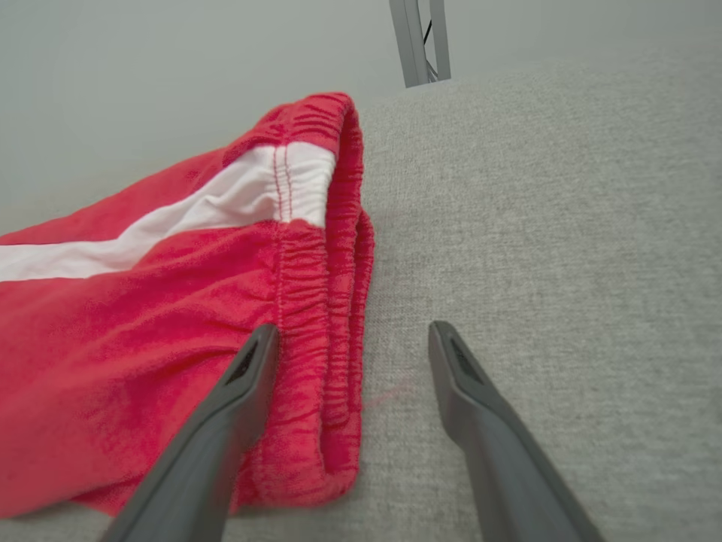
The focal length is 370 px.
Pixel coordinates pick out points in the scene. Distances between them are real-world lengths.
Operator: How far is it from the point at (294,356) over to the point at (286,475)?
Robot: Around 31 mm, point to point.
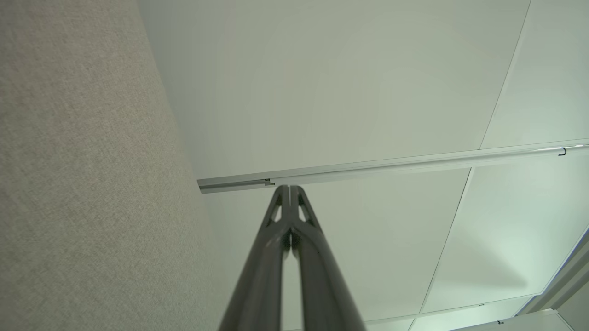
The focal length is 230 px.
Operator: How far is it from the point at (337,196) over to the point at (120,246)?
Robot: Around 755 mm, point to point.
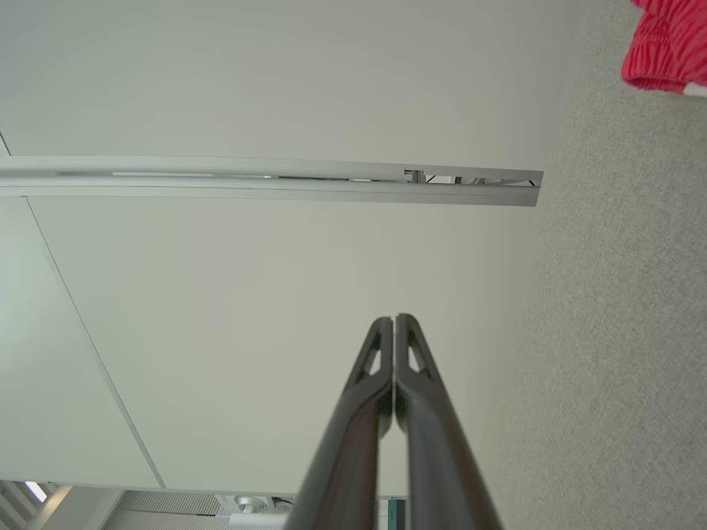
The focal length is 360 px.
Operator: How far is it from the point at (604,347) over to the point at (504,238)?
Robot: Around 516 mm, point to point.
